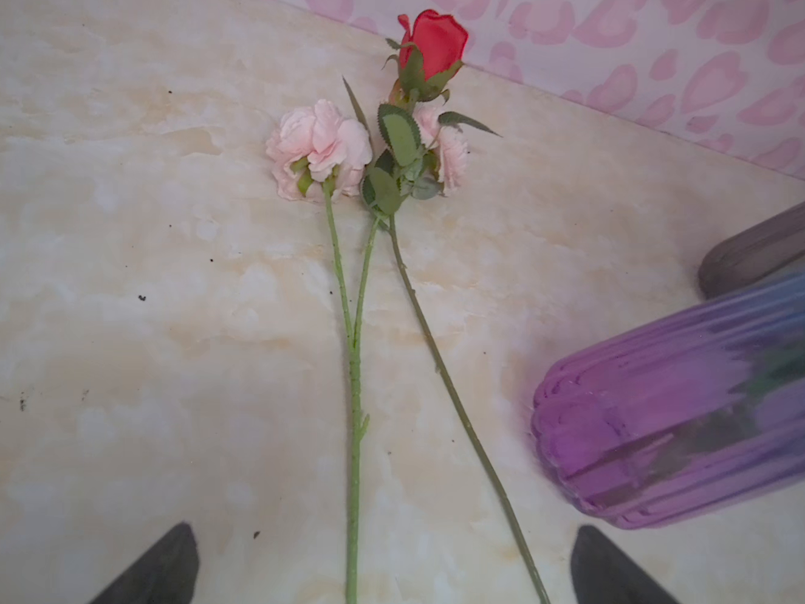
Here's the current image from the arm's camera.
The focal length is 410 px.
To line up the gripper with the vase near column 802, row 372, which way, right or left, should the gripper be moved in the camera's view?
1) right 2) left
1
To put a marker next to the red rose near column 441, row 36 on the side farthest from the vase, should it go on the right or left of the red rose near column 441, row 36 in the photo?
1) left 2) right
1
Making a collage where they overlap and the real depth order is kept, which of the red rose near column 441, row 36 or the vase goes behind?
1) the vase 2) the red rose
2
In 'the red rose near column 441, row 36 is ___ the camera than the vase', which phrase, farther from or closer to, would make the sentence right?
1) closer to 2) farther from
2
